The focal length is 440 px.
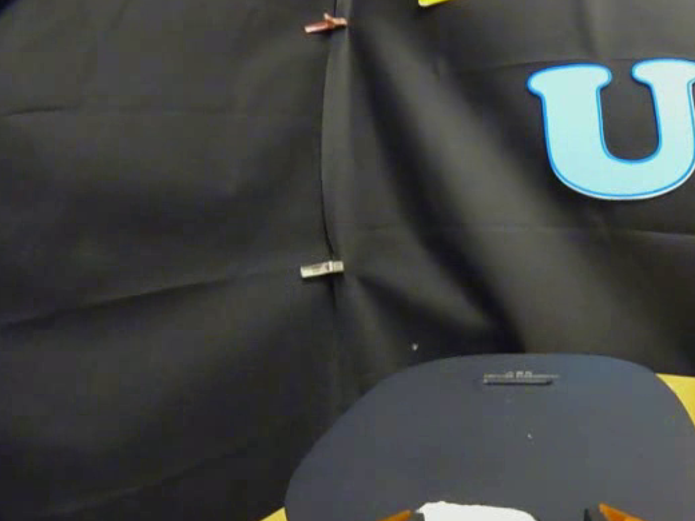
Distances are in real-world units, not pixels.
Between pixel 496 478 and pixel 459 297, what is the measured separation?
2.523 feet

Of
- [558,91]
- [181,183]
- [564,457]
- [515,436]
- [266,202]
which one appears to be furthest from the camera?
[266,202]

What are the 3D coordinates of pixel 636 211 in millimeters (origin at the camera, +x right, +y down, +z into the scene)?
(489, -116, 617)

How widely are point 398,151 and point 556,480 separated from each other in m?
0.890

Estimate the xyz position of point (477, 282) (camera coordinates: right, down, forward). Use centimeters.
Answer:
(26.6, 5.0, 84.6)

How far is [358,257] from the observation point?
1.043 metres

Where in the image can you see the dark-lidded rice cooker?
(505,448)

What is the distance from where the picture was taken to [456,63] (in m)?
0.824

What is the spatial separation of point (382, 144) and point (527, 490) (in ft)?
3.045

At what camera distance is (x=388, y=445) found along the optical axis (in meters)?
0.192

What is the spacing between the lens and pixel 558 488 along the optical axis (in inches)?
5.15

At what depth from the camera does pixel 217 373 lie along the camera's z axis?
33.64 inches

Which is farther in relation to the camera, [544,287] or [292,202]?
[292,202]

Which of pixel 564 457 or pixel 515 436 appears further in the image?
pixel 515 436

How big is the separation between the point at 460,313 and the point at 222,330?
0.516 meters

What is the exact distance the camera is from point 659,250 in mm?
594

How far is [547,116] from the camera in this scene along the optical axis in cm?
71.3

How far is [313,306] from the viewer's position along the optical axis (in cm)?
104.0
